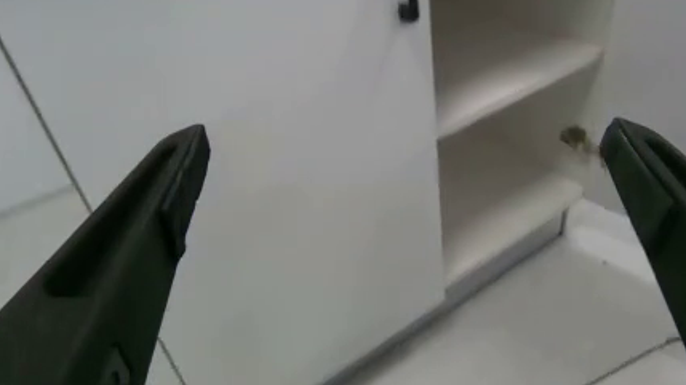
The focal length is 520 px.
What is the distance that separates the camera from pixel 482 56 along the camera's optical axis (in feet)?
2.754

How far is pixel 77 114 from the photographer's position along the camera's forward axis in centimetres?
43.1

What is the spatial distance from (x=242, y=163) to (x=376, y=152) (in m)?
0.165

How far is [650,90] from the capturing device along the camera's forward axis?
0.778m

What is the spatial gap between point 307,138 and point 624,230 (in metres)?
0.751

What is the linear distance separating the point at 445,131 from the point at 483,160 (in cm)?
36.1

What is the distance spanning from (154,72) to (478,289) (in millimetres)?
702

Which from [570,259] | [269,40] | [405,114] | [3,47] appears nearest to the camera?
[3,47]

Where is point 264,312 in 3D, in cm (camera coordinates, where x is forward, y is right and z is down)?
(62.9, -9.1, 14.0)

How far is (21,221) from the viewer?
0.449m

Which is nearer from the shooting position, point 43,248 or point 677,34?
point 43,248

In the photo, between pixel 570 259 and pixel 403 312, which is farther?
pixel 570 259

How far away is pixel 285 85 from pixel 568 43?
552 mm

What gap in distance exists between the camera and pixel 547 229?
0.996 m

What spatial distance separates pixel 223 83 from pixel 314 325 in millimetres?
344

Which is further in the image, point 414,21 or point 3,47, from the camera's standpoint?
point 414,21

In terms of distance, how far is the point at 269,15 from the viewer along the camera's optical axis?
47.7cm

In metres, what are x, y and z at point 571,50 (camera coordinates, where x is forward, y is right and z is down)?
(0.819, 0.369, -0.229)

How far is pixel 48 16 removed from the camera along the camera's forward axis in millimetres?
393

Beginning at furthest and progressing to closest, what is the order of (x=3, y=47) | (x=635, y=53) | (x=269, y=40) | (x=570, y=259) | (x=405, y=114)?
(x=570, y=259) > (x=635, y=53) > (x=405, y=114) > (x=269, y=40) > (x=3, y=47)

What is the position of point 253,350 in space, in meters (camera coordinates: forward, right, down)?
(0.647, -0.106, 0.189)

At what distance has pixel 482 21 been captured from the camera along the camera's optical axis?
96.2 centimetres

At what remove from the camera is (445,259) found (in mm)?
849
